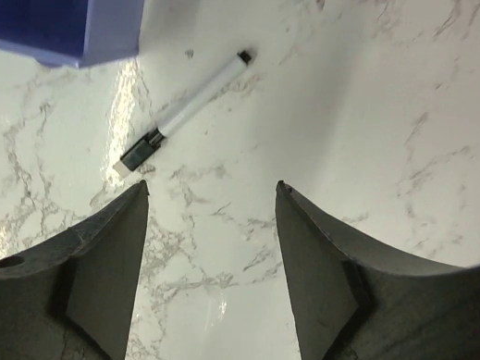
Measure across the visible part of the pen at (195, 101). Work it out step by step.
Actual size ≈ 11.8 cm
Edges: (118, 172), (249, 53)
Size in the image = √((249 − 118)² + (172 − 53)²) = 177 px
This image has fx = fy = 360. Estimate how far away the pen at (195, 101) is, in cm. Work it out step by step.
Depth = focal length × actual size / size in the image = 360 × 11.8 / 177 = 24.0 cm
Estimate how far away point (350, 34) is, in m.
0.201
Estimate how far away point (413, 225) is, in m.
0.226
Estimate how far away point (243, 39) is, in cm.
21.1
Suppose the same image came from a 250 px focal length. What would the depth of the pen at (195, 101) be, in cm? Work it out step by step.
Depth = focal length × actual size / size in the image = 250 × 11.8 / 177 = 16.7 cm
